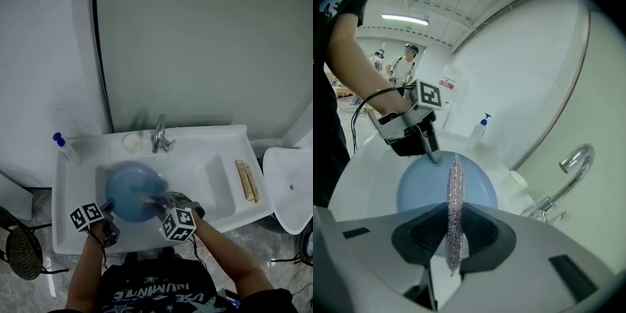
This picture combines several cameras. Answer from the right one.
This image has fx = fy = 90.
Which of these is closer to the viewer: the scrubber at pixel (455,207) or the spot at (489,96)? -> the scrubber at pixel (455,207)
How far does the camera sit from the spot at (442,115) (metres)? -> 1.081 metres
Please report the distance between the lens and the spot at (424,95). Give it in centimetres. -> 14.7 centimetres
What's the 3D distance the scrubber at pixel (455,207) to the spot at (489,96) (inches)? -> 26.5 inches
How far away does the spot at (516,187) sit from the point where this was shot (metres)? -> 0.263 metres
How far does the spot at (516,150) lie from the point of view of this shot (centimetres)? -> 43.2 centimetres
